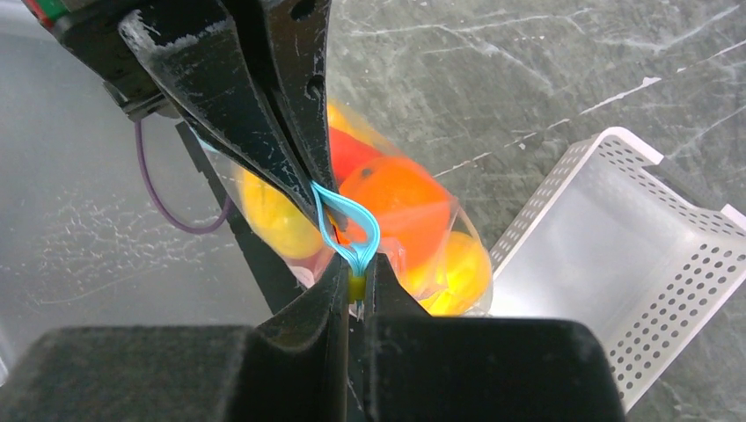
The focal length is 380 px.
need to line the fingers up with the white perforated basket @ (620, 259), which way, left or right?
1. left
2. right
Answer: 2
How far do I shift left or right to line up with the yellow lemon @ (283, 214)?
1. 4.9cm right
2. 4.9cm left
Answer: 2
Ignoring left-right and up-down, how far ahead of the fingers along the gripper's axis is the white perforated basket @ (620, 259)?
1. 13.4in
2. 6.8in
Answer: 2
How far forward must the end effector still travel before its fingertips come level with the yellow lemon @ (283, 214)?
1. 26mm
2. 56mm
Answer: 2
